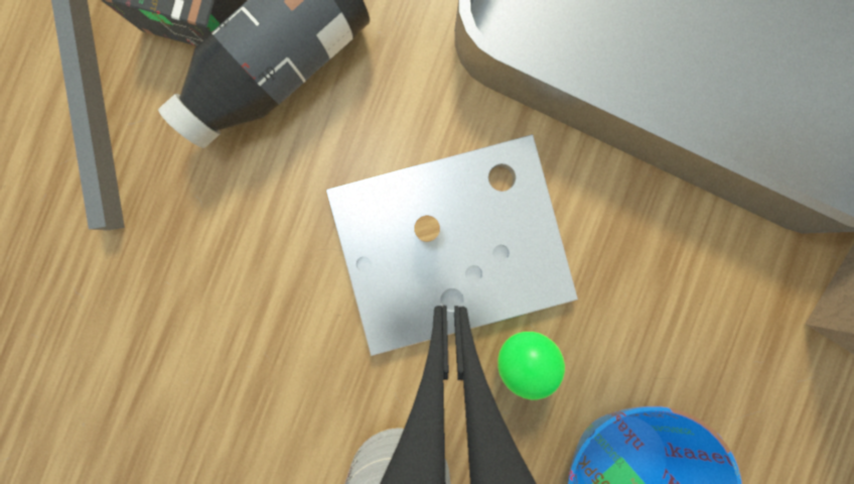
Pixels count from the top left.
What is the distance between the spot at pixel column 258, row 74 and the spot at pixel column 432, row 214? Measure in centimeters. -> 12.9cm
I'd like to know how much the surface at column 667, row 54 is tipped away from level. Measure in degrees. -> 0°
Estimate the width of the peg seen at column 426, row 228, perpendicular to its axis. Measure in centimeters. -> 1.6cm
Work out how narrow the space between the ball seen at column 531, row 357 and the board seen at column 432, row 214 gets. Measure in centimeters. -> 1.0cm
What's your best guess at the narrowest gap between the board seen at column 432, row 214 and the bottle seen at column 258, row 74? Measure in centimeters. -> 5.9cm
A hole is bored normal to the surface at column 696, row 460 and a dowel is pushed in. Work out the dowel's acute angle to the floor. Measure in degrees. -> 30°
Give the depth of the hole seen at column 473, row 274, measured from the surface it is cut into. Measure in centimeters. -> 0.5cm
